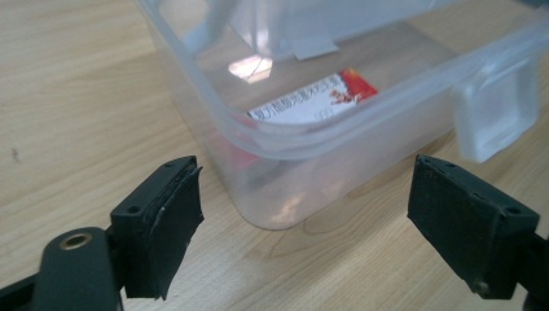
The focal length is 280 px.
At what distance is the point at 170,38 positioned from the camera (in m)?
0.137

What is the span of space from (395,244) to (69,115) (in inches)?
10.69

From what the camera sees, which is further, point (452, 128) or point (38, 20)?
point (38, 20)

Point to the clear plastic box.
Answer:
[214, 122]

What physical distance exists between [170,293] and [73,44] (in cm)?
27.7

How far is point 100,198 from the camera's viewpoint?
0.628 ft

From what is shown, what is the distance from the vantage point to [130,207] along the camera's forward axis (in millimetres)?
68

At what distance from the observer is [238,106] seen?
250mm

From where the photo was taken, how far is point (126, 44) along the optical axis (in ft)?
0.967

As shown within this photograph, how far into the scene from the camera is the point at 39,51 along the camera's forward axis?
28.1 cm

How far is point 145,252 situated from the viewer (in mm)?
67

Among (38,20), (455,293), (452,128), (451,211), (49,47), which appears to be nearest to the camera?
(451,211)

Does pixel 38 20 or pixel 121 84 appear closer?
pixel 121 84

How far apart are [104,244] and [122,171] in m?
0.161

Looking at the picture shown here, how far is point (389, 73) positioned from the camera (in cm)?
29.2

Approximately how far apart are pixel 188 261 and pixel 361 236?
11.2 centimetres

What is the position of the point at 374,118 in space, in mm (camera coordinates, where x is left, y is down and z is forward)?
(-43, -16, 119)

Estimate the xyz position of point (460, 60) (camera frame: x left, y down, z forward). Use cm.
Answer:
(-9.5, -4.9, 14.2)
